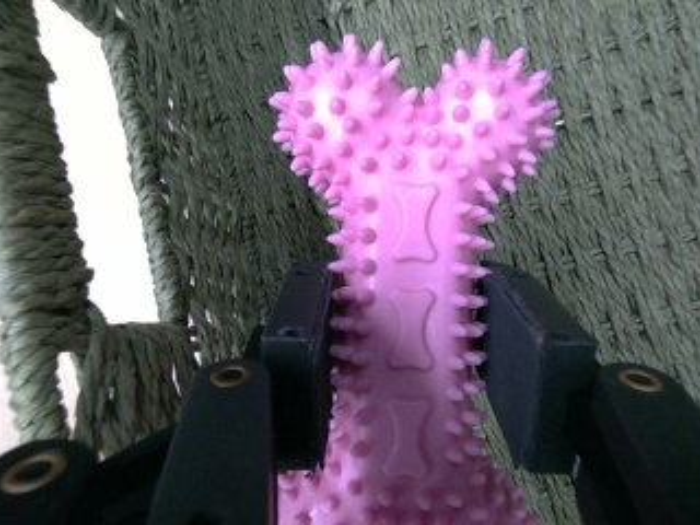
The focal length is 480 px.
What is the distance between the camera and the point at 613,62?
0.575ft

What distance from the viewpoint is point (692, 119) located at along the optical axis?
0.168 metres

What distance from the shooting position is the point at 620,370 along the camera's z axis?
0.217ft

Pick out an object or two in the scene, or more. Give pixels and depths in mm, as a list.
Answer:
- pink spiked bone (410, 219): 80 mm

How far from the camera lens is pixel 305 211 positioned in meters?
0.191

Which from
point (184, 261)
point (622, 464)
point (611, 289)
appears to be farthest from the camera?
point (611, 289)

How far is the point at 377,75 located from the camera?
82mm

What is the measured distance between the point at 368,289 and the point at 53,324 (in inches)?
2.11

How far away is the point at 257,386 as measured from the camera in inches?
2.55

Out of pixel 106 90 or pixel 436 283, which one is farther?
pixel 106 90

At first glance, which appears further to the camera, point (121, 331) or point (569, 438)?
point (121, 331)

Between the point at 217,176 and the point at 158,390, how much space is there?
10.6 centimetres

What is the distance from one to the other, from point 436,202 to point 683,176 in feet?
0.462

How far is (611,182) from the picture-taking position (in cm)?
17.2

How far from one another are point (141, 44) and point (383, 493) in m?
0.143

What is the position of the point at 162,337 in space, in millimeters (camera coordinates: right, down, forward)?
(-40, 16, 102)

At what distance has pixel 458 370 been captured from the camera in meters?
0.077

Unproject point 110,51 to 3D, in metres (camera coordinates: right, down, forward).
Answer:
(-0.067, -0.059, 0.133)
